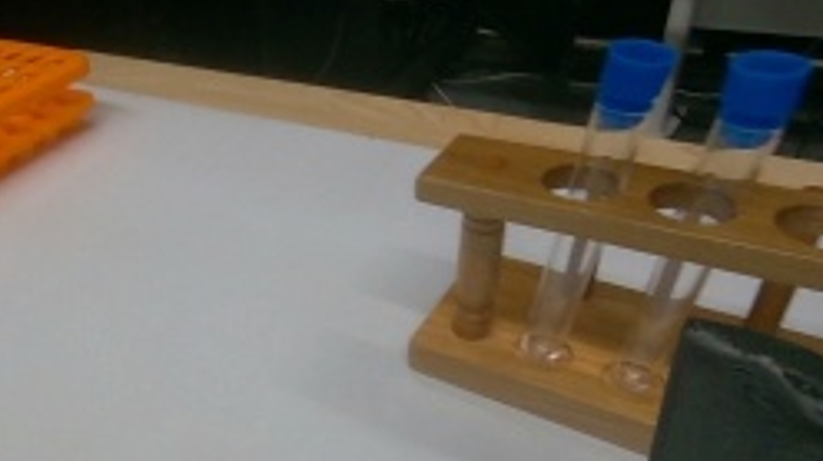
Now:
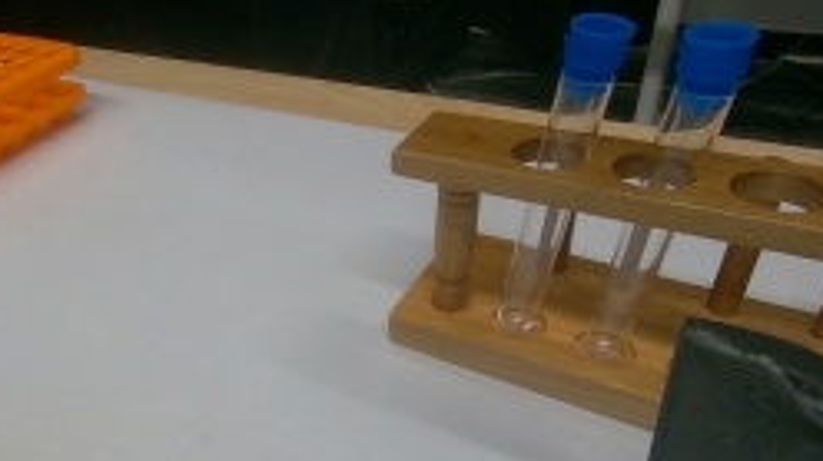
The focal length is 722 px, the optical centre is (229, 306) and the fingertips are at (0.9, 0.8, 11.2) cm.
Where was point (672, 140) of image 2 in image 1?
[712, 170]
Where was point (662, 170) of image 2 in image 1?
[701, 202]
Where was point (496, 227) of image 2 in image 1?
[522, 251]
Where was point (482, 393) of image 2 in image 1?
[506, 424]
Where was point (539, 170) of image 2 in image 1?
[570, 200]
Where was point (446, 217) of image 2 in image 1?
[470, 243]
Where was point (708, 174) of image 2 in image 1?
[752, 208]
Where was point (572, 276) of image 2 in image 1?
[601, 303]
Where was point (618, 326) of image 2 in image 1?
[650, 358]
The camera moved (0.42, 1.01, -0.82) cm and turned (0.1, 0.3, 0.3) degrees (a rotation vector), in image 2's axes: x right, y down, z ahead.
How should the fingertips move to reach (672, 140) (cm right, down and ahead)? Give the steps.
Same point in image 1: (712, 170)
Lens distortion: small
With the camera's turn undone = (712, 170) rotated by (-0.1, -0.3, -0.3) degrees = (706, 169)
Parallax in x = 706 - 672 = 34 px
Pixels from centre = 706 - 229 = 477 px
Depth = (focal length × move right - pixels from centre × move ahead) / parallax = (722 × 0.42 - 477 × (-0.82)) / 34 = (303.24 - (-391.14)) / 34 = 694.38 / 34 = 20.4 cm
Right of the camera = (x - centre x) × depth / focal length = (672 - 229) × 20.4 / 722 = 12.5 cm
Down from the camera = (y - centre y) × depth / focal length = (140 - 306) × 20.4 / 722 = -4.7 cm
From the fingertips = (right, down, depth) - fingertips = (12.5, -4.7, 20.4) - (0.9, 0.8, 11.2) = (11.6, -5.5, 9.2) cm
Between the fingers? no
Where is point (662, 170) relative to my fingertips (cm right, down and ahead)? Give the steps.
Same point in image 1: (701, 202)
Lens distortion: small
With the camera's turn undone = (701, 202) rotated by (-0.1, -0.3, -0.3) degrees = (695, 201)
Parallax in x = 695 - 662 = 33 px
Pixels from centre = 695 - 229 = 466 px
Depth = (focal length × move right - pixels from centre × move ahead) / parallax = (722 × 0.42 - 466 × (-0.82)) / 33 = (303.24 - (-382.12)) / 33 = 685.36 / 33 = 20.8 cm
Right of the camera = (x - centre x) × depth / focal length = (662 - 229) × 20.8 / 722 = 12.5 cm
Down from the camera = (y - centre y) × depth / focal length = (170 - 306) × 20.8 / 722 = -3.9 cm
From the fingertips = (right, down, depth) - fingertips = (12.5, -3.9, 20.8) - (0.9, 0.8, 11.2) = (11.6, -4.7, 9.6) cm
Between the fingers? no
